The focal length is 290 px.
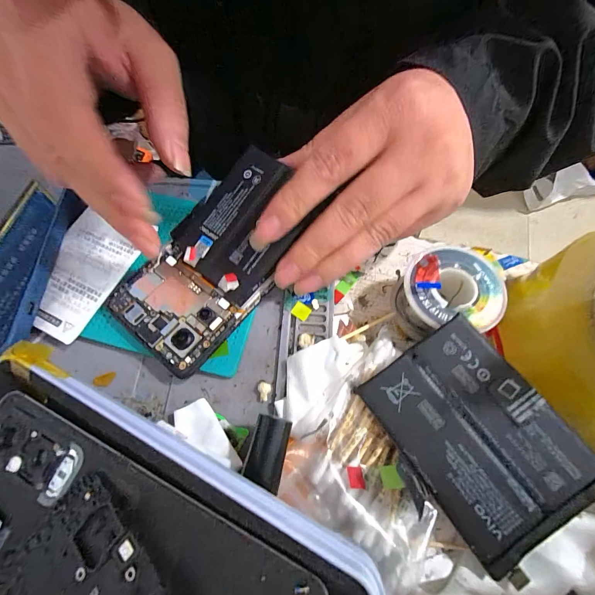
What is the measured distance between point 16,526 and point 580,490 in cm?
22.5

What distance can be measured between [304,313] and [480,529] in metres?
0.12

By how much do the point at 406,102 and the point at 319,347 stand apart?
0.12 m

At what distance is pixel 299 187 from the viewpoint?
145mm

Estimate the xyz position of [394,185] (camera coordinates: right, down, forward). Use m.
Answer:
(0.047, -0.054, 0.141)

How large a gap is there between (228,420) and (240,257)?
9.4 centimetres

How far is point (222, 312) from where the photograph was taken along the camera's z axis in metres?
0.17

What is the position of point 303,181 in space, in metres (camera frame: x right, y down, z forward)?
(0.003, -0.057, 0.144)

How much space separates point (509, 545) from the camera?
11.6 cm

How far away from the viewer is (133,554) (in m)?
0.10

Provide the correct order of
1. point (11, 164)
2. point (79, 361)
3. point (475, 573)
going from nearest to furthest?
point (475, 573), point (79, 361), point (11, 164)

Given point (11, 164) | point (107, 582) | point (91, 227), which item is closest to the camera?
point (107, 582)

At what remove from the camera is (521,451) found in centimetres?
12.3

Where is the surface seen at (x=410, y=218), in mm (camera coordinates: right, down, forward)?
(60, -42, 154)

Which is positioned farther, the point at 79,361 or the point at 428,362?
the point at 79,361

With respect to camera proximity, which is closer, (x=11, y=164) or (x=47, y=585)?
(x=47, y=585)

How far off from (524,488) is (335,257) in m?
0.13

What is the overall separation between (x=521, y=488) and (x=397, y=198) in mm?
137

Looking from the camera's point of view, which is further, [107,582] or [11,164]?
[11,164]

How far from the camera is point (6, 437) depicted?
129mm

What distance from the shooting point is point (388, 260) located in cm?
20.4

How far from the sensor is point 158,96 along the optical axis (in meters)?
0.15

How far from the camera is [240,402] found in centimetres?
16.4
